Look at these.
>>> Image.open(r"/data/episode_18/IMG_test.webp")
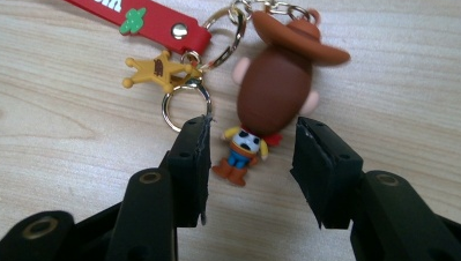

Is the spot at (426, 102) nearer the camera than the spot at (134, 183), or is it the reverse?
the spot at (134, 183)
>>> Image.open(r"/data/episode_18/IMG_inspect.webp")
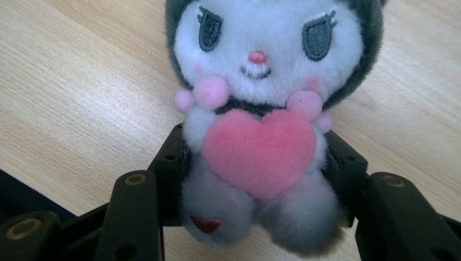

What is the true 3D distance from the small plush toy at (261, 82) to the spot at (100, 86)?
about 3.9in
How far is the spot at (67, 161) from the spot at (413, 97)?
about 7.2in
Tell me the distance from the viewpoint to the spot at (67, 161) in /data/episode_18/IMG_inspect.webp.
about 5.1in
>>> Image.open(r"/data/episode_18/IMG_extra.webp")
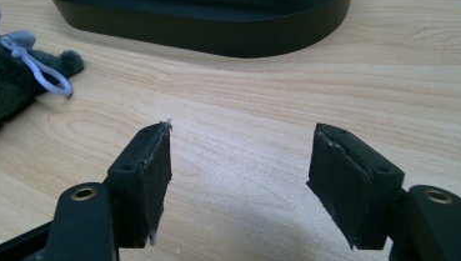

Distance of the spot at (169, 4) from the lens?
about 10.1in
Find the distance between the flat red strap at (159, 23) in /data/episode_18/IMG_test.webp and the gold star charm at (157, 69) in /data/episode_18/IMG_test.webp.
about 0.9in
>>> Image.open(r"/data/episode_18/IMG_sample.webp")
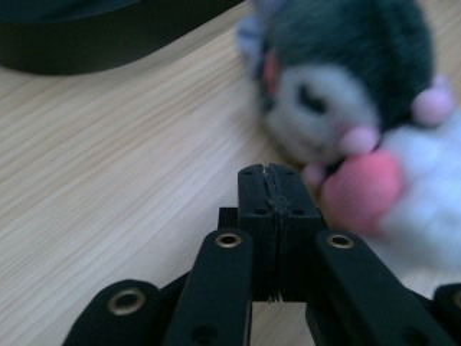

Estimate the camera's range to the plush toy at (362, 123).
about 3.5in
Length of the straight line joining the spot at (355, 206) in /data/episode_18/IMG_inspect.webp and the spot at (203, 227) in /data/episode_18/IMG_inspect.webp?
about 1.9in
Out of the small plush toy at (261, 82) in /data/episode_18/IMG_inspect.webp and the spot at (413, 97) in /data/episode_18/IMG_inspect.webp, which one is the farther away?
the spot at (413, 97) in /data/episode_18/IMG_inspect.webp
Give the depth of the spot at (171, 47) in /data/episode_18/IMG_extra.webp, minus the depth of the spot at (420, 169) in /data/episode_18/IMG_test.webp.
4.1in
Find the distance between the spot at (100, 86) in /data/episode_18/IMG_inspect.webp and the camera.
about 4.9in
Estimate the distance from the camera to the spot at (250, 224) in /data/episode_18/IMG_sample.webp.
about 3.0in
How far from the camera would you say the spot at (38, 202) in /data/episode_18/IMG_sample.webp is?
about 5.1in
